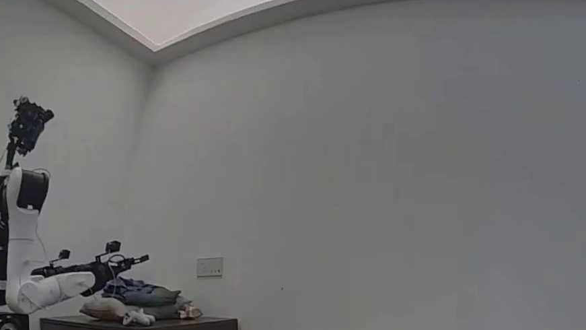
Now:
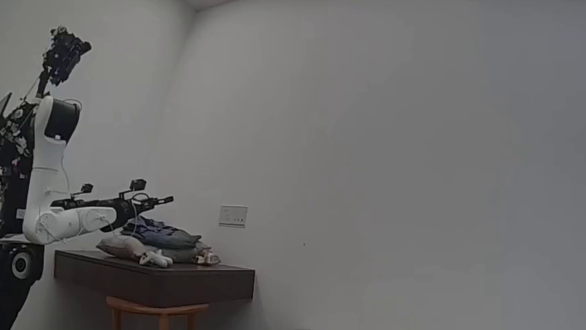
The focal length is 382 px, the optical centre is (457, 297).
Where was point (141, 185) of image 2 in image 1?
[116, 246]
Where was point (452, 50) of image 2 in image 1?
[403, 78]
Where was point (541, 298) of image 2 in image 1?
[521, 311]
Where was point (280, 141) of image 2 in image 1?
[247, 188]
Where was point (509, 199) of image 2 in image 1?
[476, 218]
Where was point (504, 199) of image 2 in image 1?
[471, 218]
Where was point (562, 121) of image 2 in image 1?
[518, 134]
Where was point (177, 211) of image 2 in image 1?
[153, 268]
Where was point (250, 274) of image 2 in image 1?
[233, 323]
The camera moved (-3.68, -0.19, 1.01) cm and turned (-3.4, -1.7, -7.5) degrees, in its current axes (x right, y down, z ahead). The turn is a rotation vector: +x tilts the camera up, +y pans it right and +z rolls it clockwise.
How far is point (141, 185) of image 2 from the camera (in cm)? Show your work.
In image 1: (116, 246)
Lens distortion: too large to triangulate
Depth ≈ 103.7 cm
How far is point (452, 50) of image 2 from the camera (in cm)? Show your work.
In image 1: (403, 78)
Lens distortion: too large to triangulate
Depth ≈ 145.9 cm
